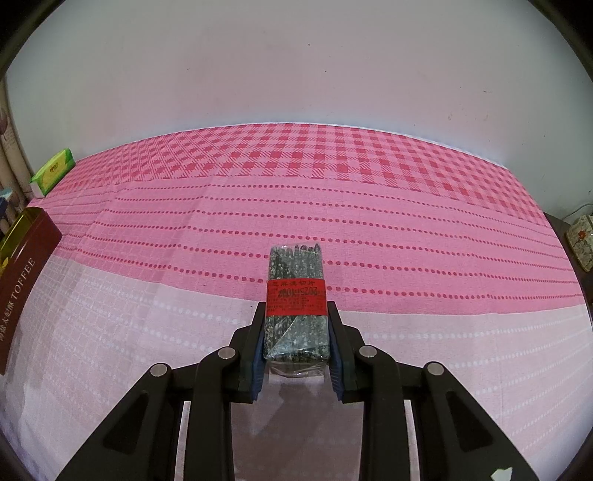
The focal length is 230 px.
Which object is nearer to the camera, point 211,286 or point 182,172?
point 211,286

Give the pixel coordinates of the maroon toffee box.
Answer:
[26, 273]

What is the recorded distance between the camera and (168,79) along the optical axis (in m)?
0.264

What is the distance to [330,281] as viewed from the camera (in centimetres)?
14.2

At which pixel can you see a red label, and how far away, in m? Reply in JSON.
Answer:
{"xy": [296, 303], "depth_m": 0.096}

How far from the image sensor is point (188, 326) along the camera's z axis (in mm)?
123

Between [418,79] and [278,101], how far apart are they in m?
0.222

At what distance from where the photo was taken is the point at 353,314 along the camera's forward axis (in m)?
0.127

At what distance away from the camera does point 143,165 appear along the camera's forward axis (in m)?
0.269

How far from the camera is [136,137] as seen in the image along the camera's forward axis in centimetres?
34.9

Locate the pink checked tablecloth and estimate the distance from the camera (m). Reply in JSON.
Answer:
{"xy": [407, 221], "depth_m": 0.175}

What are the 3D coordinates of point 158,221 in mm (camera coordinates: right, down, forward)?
(-127, -28, 184)

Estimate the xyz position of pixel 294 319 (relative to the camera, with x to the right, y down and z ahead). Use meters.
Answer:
(0.000, 0.028, 0.091)

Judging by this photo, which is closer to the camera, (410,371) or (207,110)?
(410,371)

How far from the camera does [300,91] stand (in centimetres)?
28.2

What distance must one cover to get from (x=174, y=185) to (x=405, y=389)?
0.867 feet

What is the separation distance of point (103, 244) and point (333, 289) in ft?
0.717

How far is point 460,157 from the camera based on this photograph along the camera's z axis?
273mm

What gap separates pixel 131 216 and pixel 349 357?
0.235m

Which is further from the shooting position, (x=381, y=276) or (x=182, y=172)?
(x=182, y=172)
